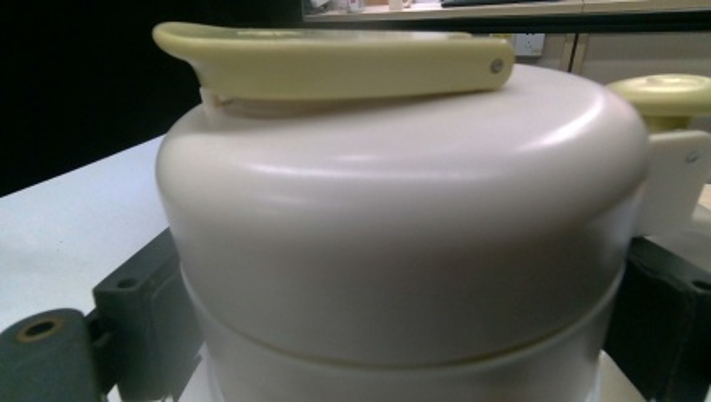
**Question:** Camera distance of the spot at (587,231)?
[A] 0.026 m [B] 0.014 m [C] 0.096 m [D] 0.050 m
**Answer:** D

**Question:** Compute the depth of the spot at (54,304) in camera coordinates.
[A] 0.113 m [B] 0.236 m [C] 0.054 m
**Answer:** B

**Question:** hey which is further back, the spot at (250,109) or the spot at (616,59)
[A] the spot at (250,109) [B] the spot at (616,59)
**Answer:** B

**Question:** Depth of the spot at (693,282) from the viewer?
[A] 0.128 m [B] 0.061 m [C] 0.268 m [D] 0.029 m
**Answer:** B

**Question:** Quick one: depth of the spot at (502,210)?
[A] 0.045 m [B] 0.027 m
**Answer:** A

**Question:** How far off is the spot at (277,111) from whoever took this picture?
[A] 0.060 m [B] 0.030 m
**Answer:** A

**Question:** What's the as-the-crow-flies distance from the spot at (277,111) to the spot at (502,210)?
[A] 0.077 m [B] 0.038 m
**Answer:** B

